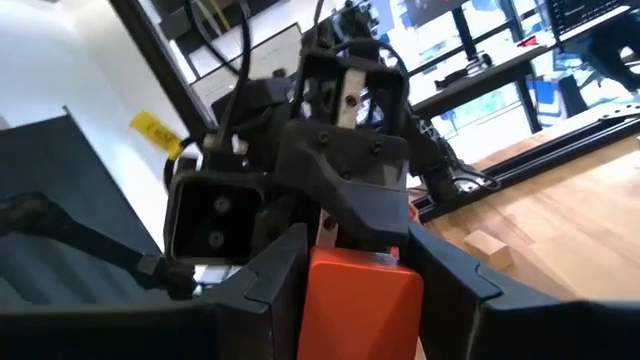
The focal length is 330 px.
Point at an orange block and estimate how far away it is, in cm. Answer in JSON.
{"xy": [363, 300], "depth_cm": 8.0}
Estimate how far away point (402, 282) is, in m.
0.081
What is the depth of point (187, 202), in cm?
16.4
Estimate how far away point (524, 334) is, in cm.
4.7
